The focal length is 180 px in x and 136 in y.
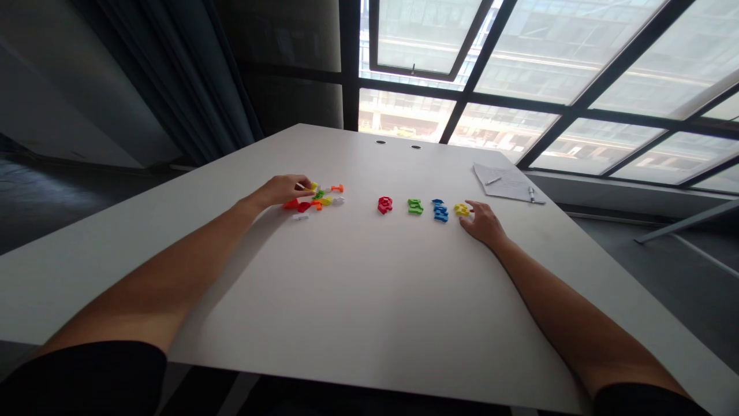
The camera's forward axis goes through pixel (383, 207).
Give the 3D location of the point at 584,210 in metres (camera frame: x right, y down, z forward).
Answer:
(2.055, 0.034, 1.849)

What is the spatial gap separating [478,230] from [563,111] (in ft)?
5.709

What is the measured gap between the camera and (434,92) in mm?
1204

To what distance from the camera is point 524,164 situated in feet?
5.675

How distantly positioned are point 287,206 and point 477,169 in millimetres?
798

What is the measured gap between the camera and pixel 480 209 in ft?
1.538

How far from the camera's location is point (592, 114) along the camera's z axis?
1.331 m

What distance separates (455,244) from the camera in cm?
42.0

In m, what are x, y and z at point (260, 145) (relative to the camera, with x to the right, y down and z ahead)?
(-0.516, -0.343, 0.750)

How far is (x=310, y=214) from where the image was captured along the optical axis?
1.515 feet

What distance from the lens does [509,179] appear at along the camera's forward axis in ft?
2.575

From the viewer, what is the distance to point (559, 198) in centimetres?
170.0

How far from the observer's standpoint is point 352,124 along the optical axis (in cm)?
153.9

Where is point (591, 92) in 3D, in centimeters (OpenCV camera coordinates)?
(141.1, -104.1, 122.4)

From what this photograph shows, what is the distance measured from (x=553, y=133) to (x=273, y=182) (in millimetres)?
2119

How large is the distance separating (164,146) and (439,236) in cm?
259.2
